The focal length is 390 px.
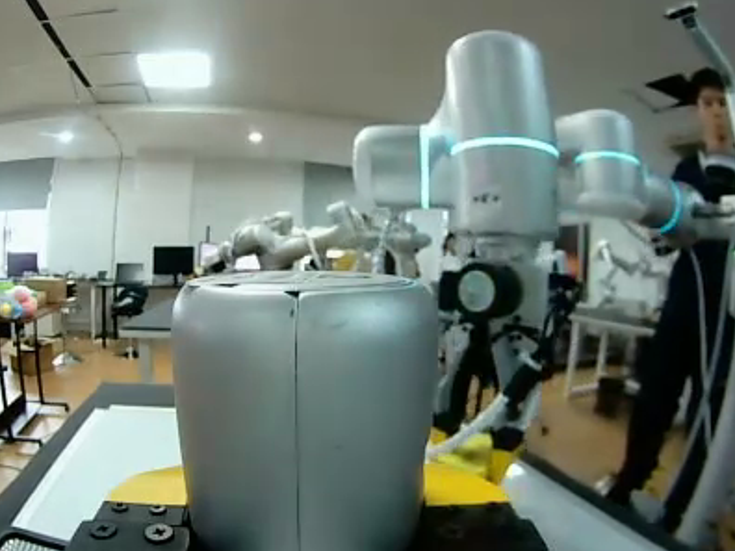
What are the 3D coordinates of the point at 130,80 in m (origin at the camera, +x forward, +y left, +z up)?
(2.673, 1.984, 1.764)

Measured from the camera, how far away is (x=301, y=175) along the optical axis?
16.008 feet

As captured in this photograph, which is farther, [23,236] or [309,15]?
[23,236]

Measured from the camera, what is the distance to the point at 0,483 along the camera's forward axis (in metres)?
0.979

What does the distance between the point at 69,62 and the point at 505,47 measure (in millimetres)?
3352

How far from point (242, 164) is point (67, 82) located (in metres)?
2.482

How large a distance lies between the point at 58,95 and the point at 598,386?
17.920 ft

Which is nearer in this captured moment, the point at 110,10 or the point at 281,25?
the point at 110,10

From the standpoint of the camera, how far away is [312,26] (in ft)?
7.539

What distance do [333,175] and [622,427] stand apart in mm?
4291

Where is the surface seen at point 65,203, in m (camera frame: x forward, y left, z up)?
(3.854, 3.762, 1.004)

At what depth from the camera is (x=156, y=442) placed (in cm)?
43.2

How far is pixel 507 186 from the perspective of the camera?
292 millimetres

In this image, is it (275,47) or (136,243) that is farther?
(136,243)

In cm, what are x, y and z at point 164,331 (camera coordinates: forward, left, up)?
(137.1, 78.5, -21.2)

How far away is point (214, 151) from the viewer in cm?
453.7

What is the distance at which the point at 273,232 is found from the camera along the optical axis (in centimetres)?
170.8

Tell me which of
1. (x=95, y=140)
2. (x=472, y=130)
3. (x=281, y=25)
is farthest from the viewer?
(x=95, y=140)

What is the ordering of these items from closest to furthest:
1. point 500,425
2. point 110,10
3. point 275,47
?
point 500,425 < point 110,10 < point 275,47

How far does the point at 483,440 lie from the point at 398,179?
0.297 meters

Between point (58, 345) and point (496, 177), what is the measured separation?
178.85 inches

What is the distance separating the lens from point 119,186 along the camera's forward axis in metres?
4.114

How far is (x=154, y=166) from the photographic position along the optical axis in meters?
4.261
